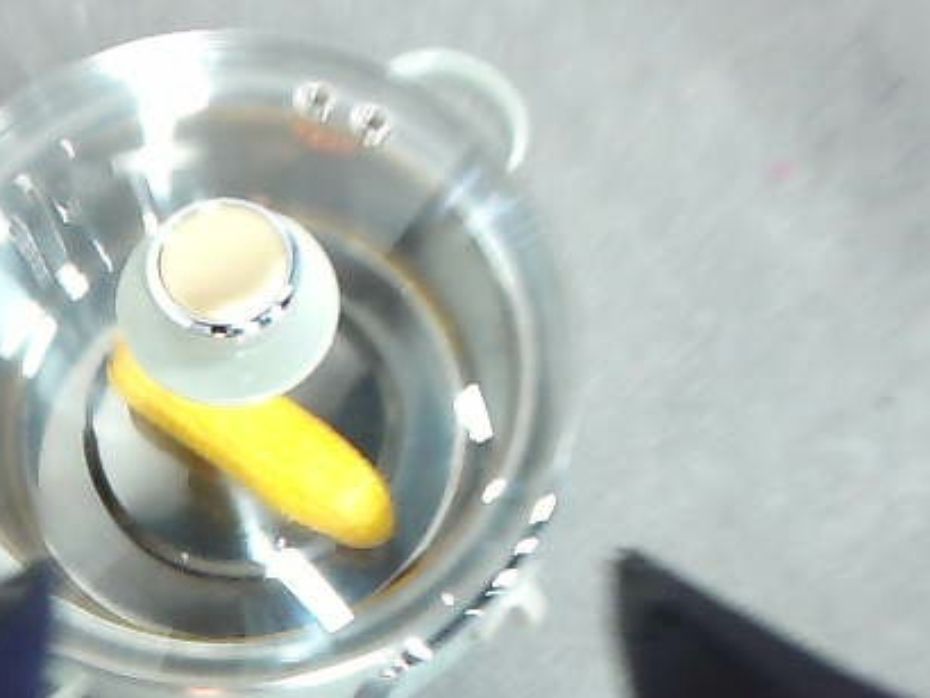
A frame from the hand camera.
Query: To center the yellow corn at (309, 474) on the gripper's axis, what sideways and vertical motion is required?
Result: left by 0.4 in and down by 3.9 in
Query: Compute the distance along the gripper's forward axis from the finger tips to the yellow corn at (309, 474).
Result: 9.5 in
